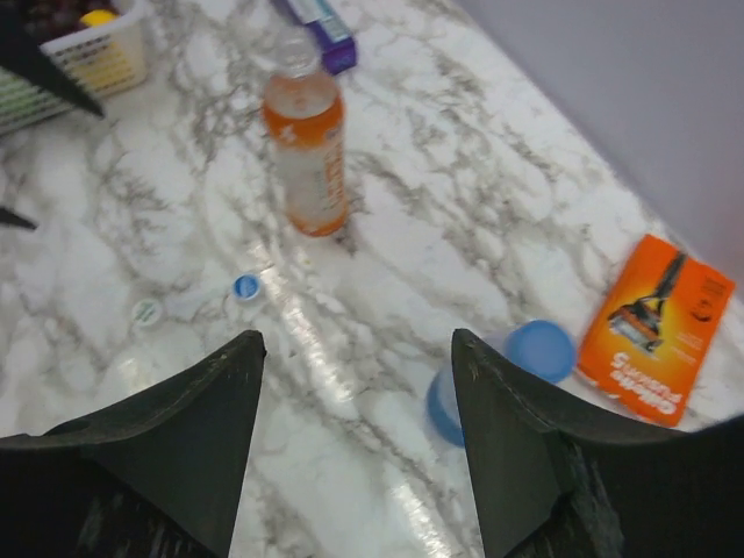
If the wrist camera rolled 180 degrees about its lens axis, on which side of the orange bottle at <303, 105> would the orange razor pack at <644, 348> appear, right or left?
Answer:
left
Were the wrist camera rolled upside down about its lens axis, would the orange bottle at <303, 105> show up to the right or left of the orange razor pack at <644, 348>?
Answer:
right
If a crop mistakenly cut the blue cap at <538, 348> out of the photo, which half was removed, left or right?
Answer:
right
